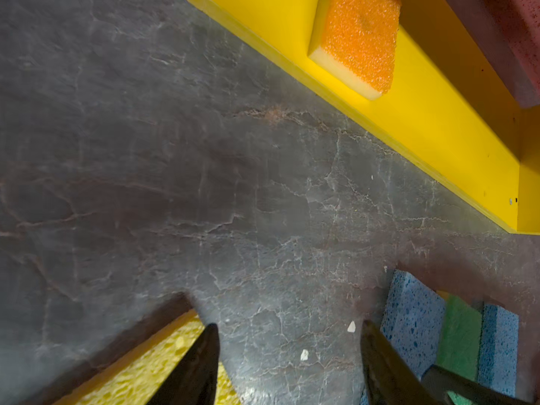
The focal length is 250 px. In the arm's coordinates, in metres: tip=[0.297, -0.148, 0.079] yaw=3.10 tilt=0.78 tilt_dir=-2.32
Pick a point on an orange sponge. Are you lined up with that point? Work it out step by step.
Orange sponge: pixel (353, 39)
Going straight down, the gripper lands at: (224, 292)
Gap right in the picture ~ 0.078 m
Gap up in the picture ~ 0.161 m
Picture right, in the arm's axes = (cos(yaw), sin(yaw)) = (cos(3.10), sin(3.10)) = (-0.999, 0.042)
Picture up, in the arm's axes = (-sin(yaw), cos(yaw)) = (-0.042, -0.999)
Move = gap right * picture right + gap up * picture up = 0.078 * (-0.999, 0.042) + 0.161 * (-0.042, -0.999) = (-0.085, -0.158) m
Target = tip + move = (0.297, -0.148) + (-0.085, -0.158) = (0.212, -0.306) m
Length of the move = sqrt((-0.085)**2 + (-0.158)**2) = 0.179 m
Lined up (within 0.02 m)? 0.179 >= 0.02, so no
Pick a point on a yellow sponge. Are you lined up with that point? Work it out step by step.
Yellow sponge: pixel (117, 391)
Going straight down, the gripper lands at: (224, 292)
Gap right in the picture ~ -0.052 m
Gap up in the picture ~ -0.029 m
Picture right, in the arm's axes = (cos(yaw), sin(yaw)) = (cos(3.10), sin(3.10)) = (-0.999, 0.042)
Picture up, in the arm's axes = (-sin(yaw), cos(yaw)) = (-0.042, -0.999)
Move = gap right * picture right + gap up * picture up = -0.052 * (-0.999, 0.042) + (-0.029) * (-0.042, -0.999) = (0.053, 0.027) m
Target = tip + move = (0.297, -0.148) + (0.053, 0.027) = (0.350, -0.121) m
Length of the move = sqrt(0.053**2 + 0.027**2) = 0.059 m
Lined up (within 0.02 m)? 0.059 >= 0.02, so no
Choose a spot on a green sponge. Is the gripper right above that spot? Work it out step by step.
Green sponge: pixel (458, 351)
Going straight down, the gripper lands at: (224, 292)
Gap right in the picture ~ 0.239 m
Gap up in the picture ~ -0.084 m
Picture right, in the arm's axes = (cos(yaw), sin(yaw)) = (cos(3.10), sin(3.10)) = (-0.999, 0.042)
Picture up, in the arm's axes = (-sin(yaw), cos(yaw)) = (-0.042, -0.999)
Move = gap right * picture right + gap up * picture up = 0.239 * (-0.999, 0.042) + (-0.084) * (-0.042, -0.999) = (-0.235, 0.094) m
Target = tip + move = (0.297, -0.148) + (-0.235, 0.094) = (0.062, -0.054) m
Length of the move = sqrt((-0.235)**2 + 0.094**2) = 0.253 m
Lined up (within 0.02 m)? 0.253 >= 0.02, so no
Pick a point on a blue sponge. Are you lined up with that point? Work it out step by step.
Blue sponge: pixel (495, 374)
Going straight down, the gripper lands at: (224, 292)
Gap right in the picture ~ 0.342 m
Gap up in the picture ~ -0.139 m
Picture right, in the arm's axes = (cos(yaw), sin(yaw)) = (cos(3.10), sin(3.10)) = (-0.999, 0.042)
Picture up, in the arm's axes = (-sin(yaw), cos(yaw)) = (-0.042, -0.999)
Move = gap right * picture right + gap up * picture up = 0.342 * (-0.999, 0.042) + (-0.139) * (-0.042, -0.999) = (-0.336, 0.153) m
Target = tip + move = (0.297, -0.148) + (-0.336, 0.153) = (-0.039, 0.005) m
Length of the move = sqrt((-0.336)**2 + 0.153**2) = 0.369 m
Lined up (within 0.02 m)? 0.369 >= 0.02, so no
